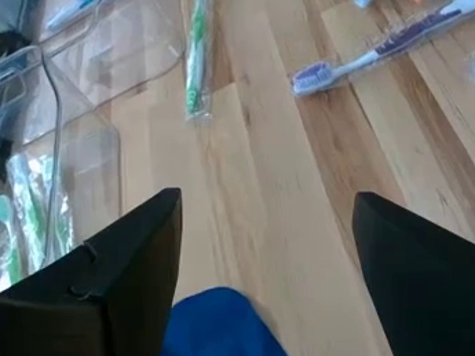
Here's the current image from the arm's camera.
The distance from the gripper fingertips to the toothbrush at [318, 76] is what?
That's about 9.6 in.
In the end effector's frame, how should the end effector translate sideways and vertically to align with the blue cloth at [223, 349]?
You'd move 0.6 in to the left and 6.1 in down.
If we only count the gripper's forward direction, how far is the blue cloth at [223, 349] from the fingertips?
4.4 in from the fingertips.
